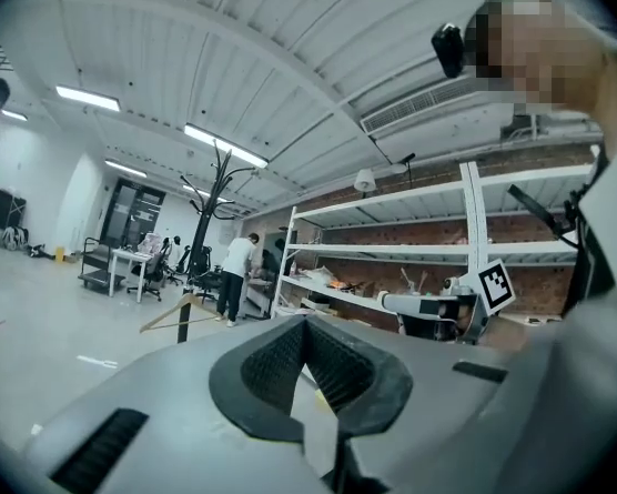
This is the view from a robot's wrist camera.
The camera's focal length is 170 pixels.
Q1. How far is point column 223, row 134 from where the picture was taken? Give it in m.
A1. 2.09 meters.

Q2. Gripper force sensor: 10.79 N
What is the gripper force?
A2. The gripper force is 10.79 N.

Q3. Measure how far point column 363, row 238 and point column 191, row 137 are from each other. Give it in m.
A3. 3.14 meters.

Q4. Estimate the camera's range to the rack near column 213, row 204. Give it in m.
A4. 0.75 meters.

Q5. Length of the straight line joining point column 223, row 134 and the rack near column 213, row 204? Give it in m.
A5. 2.19 meters.

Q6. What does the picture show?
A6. It shows a gripper's view of a workshop-like room with white shelving, a coat stand, desks and people.

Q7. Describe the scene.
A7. This is a wide-angle view of a bright indoor workspace with a white ribbed ceiling, strip lights and a brick wall on the right. White shelves hold assorted items, a dark coat stand is near the middle, and a person in a white top and dark trousers stands in the background. Dark gripper fingers fill the lower foreground, and another person with a blurred face is close by on the right.

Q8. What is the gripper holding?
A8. The gripper doesn't appear to be holding anything.

